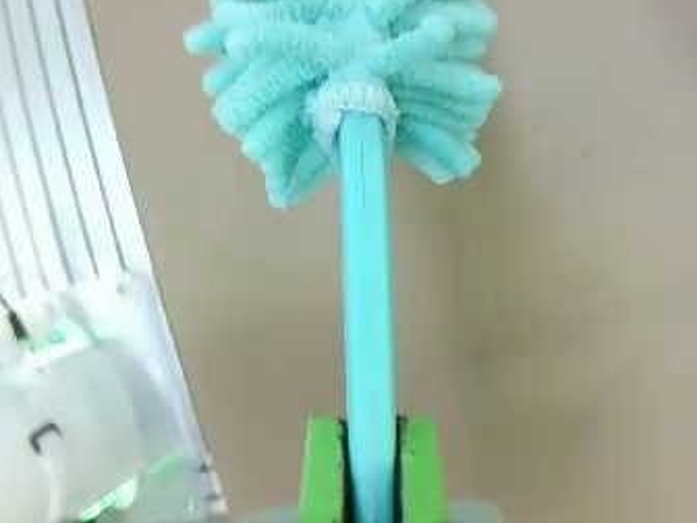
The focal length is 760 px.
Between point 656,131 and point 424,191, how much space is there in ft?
0.48

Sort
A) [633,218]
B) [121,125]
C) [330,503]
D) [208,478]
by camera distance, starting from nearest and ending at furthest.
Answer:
[330,503]
[633,218]
[121,125]
[208,478]

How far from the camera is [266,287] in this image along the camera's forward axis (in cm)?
50.6

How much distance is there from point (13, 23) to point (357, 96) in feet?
2.02

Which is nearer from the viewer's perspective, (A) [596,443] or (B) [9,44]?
(A) [596,443]

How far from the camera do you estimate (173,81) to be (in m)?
0.50

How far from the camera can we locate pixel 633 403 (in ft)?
1.46

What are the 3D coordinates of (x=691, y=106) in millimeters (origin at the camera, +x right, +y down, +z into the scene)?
(201, -89, 407)

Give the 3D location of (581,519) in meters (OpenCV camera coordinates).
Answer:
(0.155, 0.170, 0.467)

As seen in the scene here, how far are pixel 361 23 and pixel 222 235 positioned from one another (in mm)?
369

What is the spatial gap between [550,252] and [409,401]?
13.4cm

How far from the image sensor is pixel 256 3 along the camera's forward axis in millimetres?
153

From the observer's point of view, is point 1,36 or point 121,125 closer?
point 121,125

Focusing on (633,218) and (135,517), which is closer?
(633,218)

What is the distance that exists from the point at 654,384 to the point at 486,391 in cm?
10.7

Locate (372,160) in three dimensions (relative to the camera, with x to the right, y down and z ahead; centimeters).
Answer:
(0.5, -1.9, 14.6)

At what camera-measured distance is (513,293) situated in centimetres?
45.8

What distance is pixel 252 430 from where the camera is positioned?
52.4cm

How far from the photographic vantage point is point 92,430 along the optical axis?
1.808 ft

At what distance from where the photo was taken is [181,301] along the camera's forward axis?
20.53 inches

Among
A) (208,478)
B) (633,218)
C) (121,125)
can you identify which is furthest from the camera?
(208,478)

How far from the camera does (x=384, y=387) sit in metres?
0.14

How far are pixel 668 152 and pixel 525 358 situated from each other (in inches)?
6.01
